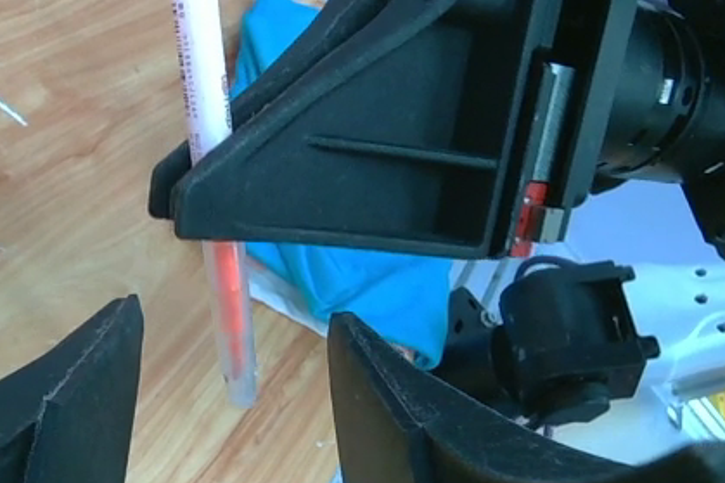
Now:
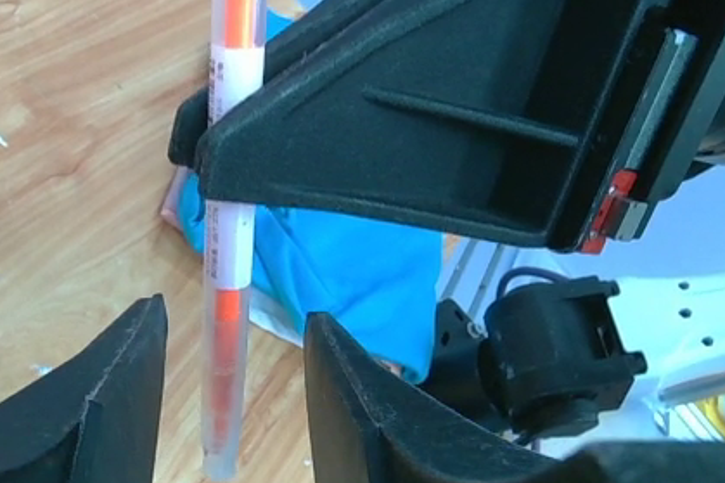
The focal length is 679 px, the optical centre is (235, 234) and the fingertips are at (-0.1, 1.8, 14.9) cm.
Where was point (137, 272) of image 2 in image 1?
[154, 252]
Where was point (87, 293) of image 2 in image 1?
[104, 271]
